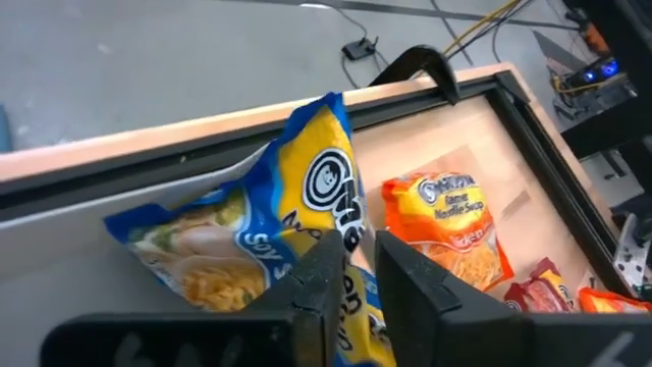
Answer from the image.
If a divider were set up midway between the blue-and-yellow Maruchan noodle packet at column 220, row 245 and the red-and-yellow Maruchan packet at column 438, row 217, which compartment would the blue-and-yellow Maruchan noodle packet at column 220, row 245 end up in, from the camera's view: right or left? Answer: left
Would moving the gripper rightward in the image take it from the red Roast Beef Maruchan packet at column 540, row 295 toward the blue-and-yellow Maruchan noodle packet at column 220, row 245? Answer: no
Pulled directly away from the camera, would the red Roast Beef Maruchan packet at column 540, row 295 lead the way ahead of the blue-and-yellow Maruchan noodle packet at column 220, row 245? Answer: yes
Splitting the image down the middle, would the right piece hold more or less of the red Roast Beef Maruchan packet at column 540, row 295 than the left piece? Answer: more
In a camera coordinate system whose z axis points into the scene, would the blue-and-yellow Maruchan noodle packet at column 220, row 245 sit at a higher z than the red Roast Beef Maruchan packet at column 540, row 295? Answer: no
